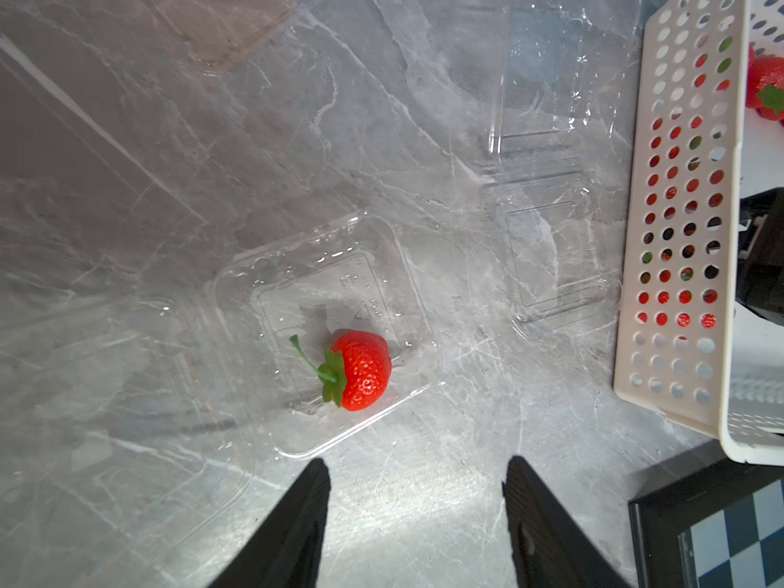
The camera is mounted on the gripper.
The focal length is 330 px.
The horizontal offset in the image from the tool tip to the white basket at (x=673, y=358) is 17.1 cm right.
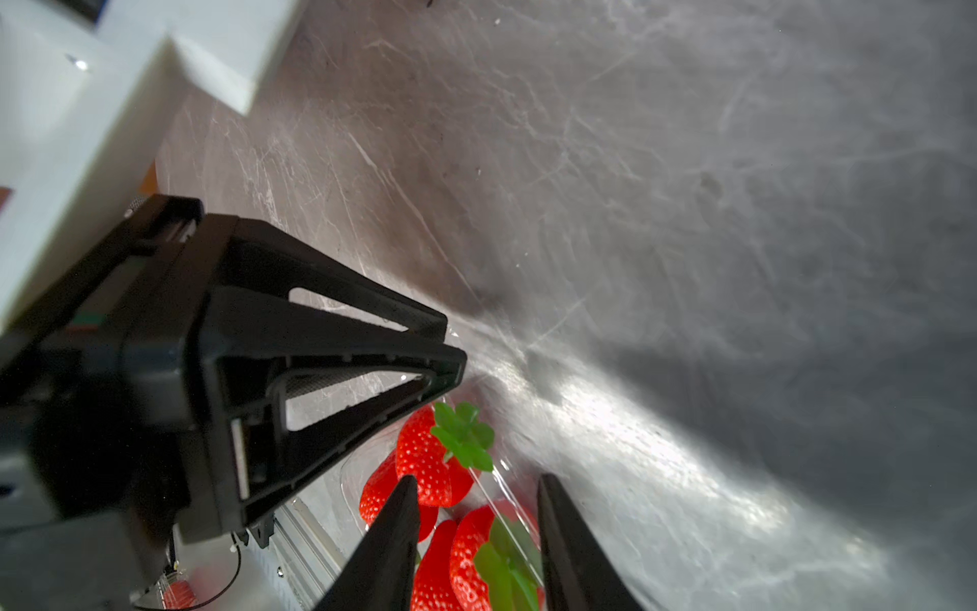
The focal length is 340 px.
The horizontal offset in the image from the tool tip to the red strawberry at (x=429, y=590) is 2.1 cm left.
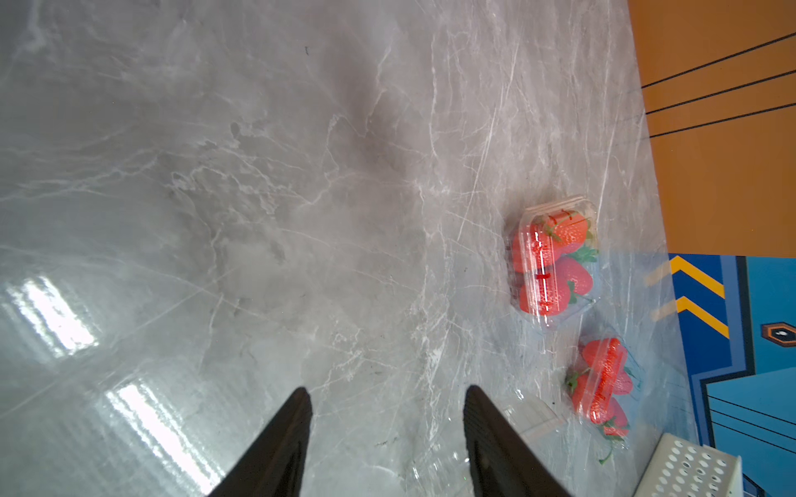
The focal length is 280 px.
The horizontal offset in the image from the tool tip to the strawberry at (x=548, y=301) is 13.4 cm right.
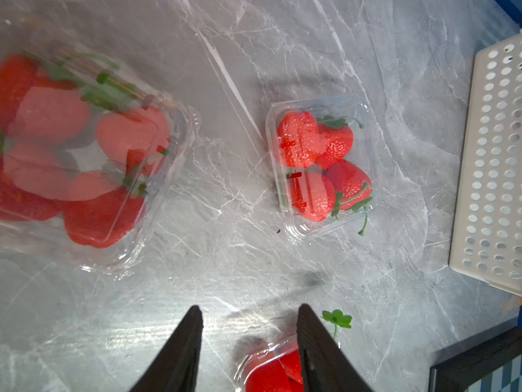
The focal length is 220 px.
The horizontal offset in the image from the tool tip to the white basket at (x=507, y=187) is 32.0 cm right.
